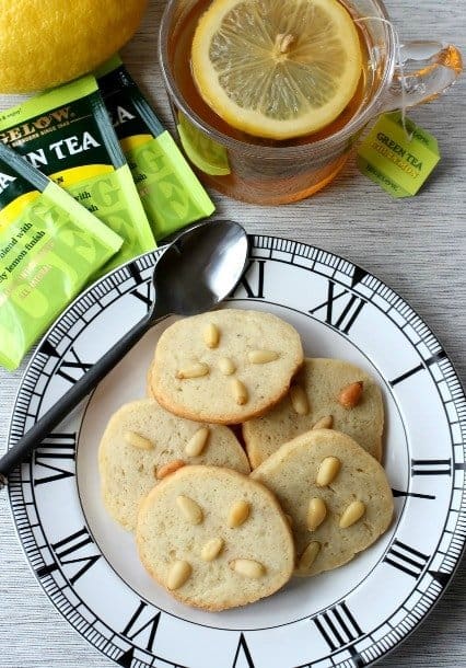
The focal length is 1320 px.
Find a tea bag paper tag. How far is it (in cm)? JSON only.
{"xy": [398, 154], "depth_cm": 51.3}
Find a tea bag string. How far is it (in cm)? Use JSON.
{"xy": [398, 64], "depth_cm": 48.2}
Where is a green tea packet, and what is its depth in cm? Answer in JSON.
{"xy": [151, 154], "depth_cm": 52.2}
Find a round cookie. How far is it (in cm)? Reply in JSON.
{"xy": [214, 538], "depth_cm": 45.6}
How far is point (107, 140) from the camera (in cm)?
51.7
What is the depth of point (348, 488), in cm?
46.4
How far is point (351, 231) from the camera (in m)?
0.52
